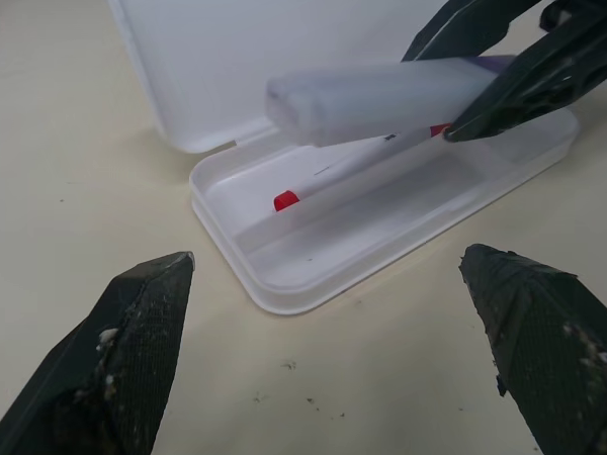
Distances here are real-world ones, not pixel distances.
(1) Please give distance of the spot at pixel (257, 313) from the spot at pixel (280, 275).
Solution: approximately 1.9 cm
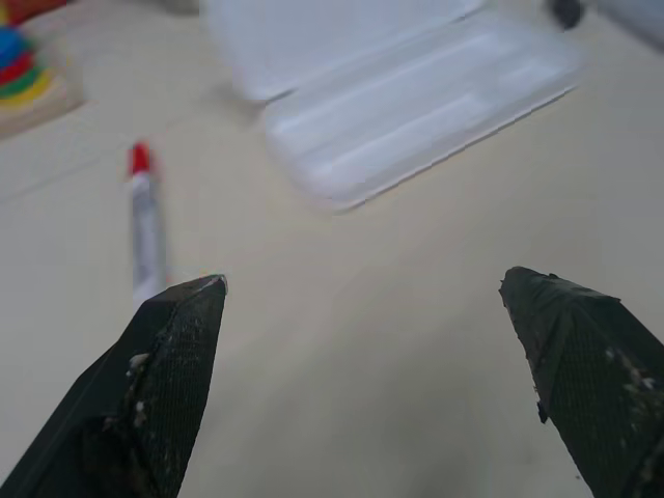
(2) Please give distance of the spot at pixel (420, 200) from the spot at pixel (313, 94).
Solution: approximately 12.2 cm
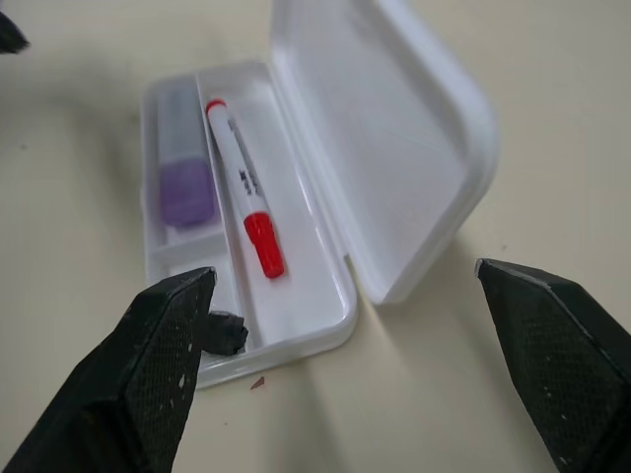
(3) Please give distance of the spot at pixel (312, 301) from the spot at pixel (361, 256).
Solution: approximately 3.4 cm
